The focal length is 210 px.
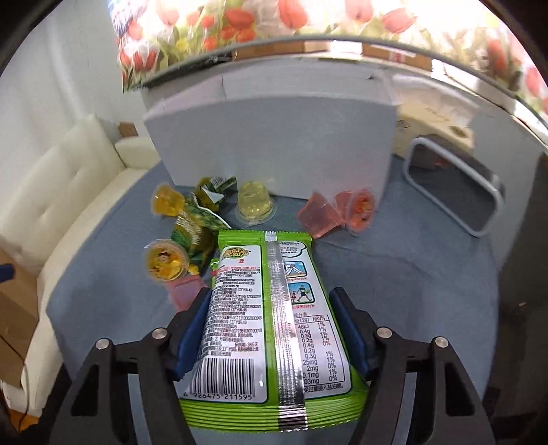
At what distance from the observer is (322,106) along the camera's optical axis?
0.472 feet

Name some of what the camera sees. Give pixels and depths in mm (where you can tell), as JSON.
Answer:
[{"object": "white-framed dark tray", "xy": [456, 192]}, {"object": "green snack packet", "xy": [267, 329], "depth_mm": 83}, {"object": "tissue box", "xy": [435, 116]}]

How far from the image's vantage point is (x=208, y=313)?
0.309 ft

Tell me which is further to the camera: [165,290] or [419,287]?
[165,290]

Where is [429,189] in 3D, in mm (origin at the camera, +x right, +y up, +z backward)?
(198, 59, -203)

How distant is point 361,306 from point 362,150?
13.3 cm

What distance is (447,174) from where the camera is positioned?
0.690 feet

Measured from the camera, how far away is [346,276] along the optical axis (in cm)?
17.0

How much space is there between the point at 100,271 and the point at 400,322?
13.64 inches

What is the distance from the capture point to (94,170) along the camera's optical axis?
84.8cm

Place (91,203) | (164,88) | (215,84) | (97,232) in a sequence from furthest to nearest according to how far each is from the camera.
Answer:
(91,203) → (164,88) → (215,84) → (97,232)

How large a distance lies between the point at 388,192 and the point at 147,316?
29.9 centimetres

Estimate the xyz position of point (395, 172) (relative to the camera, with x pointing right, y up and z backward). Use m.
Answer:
(0.171, 0.088, -0.242)

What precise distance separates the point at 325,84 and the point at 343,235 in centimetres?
26.3

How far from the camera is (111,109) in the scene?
83.3cm

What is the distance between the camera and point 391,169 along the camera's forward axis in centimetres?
24.6

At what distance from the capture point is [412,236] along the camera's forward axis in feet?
0.591

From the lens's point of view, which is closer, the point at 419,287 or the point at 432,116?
the point at 419,287
